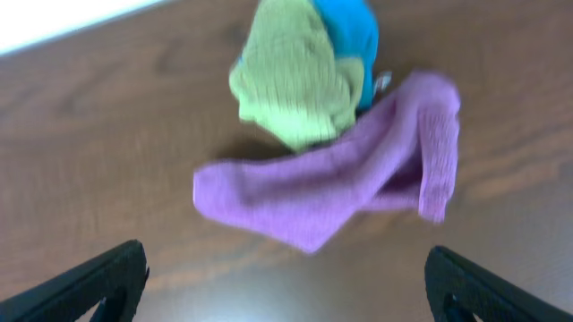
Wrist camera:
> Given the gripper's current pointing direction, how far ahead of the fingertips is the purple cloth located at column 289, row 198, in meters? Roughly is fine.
Approximately 0.15 m.
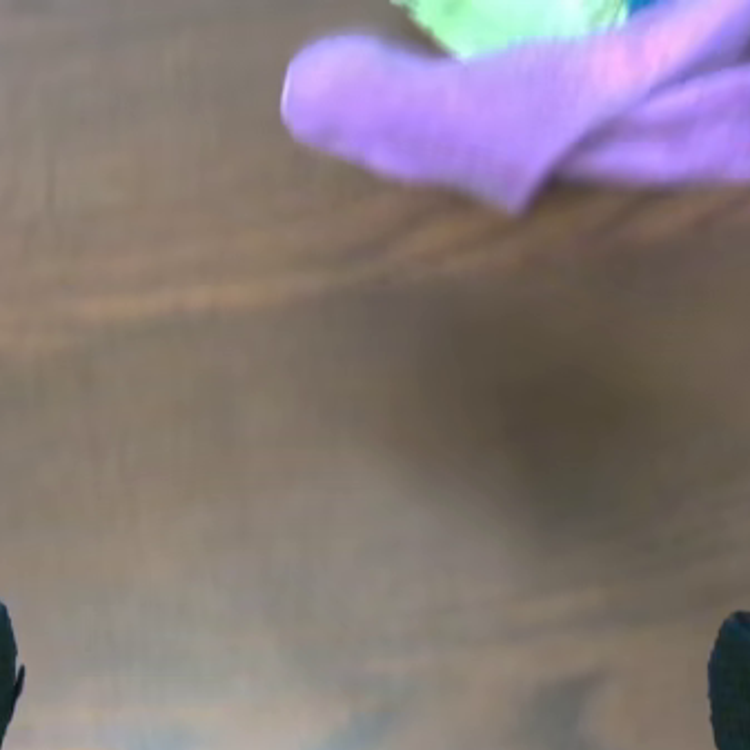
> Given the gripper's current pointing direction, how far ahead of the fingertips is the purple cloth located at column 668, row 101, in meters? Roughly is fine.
Approximately 0.24 m.
